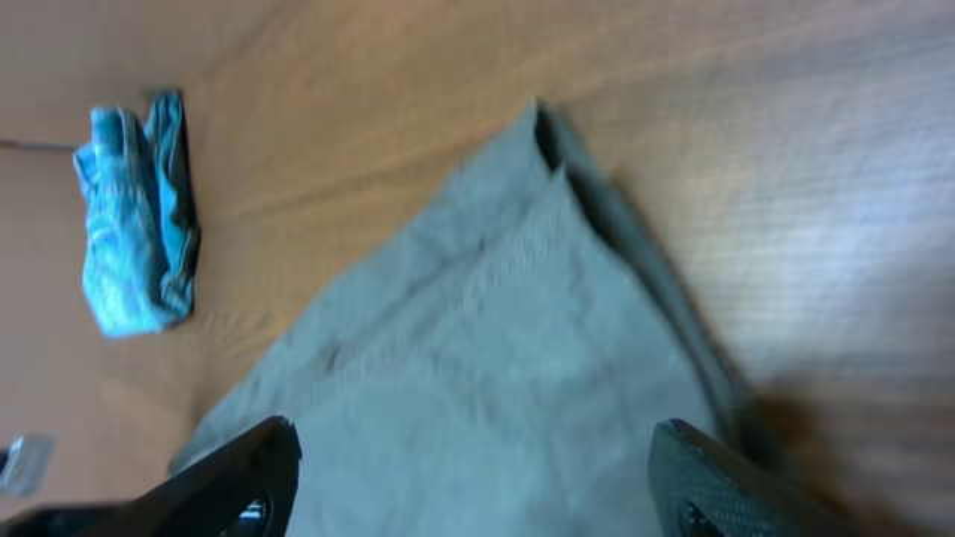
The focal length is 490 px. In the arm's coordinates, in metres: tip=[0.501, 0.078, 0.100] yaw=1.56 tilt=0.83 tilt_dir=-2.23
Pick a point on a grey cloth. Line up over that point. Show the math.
Grey cloth: pixel (475, 375)
Going straight down, the gripper lands at: (668, 370)
Error right in the picture ~ -0.094 m
Error up in the picture ~ -0.014 m
Picture right, in the arm's axes = (cos(yaw), sin(yaw)) = (cos(1.56), sin(1.56)) = (0.011, 1.000)
Picture up, in the arm's axes = (-sin(yaw), cos(yaw)) = (-1.000, 0.011)
Move = error right * picture right + error up * picture up = -0.094 * (0.011, 1.000) + (-0.014) * (-1.000, 0.011) = (0.013, -0.094) m
New position = tip + move = (0.501, 0.078) + (0.013, -0.094) = (0.514, -0.016) m
Distance to move = sqrt(0.013**2 + (-0.094)**2) = 0.095 m
Lined up before moving (within 0.02 m)? 0.095 >= 0.02, so no
